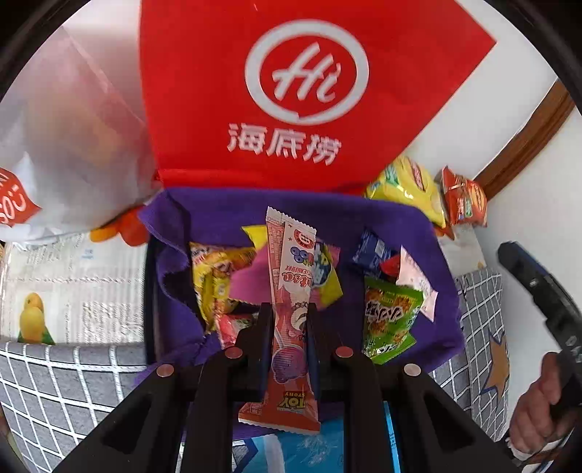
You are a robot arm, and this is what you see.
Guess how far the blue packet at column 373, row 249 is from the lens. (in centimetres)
23.9

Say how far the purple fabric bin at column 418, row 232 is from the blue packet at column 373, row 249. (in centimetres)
9.3

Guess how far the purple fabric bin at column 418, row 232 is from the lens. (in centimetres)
26.9

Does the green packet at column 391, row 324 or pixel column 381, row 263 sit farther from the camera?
pixel column 381, row 263

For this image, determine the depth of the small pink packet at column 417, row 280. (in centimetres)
19.9

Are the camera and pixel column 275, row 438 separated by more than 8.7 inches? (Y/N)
N

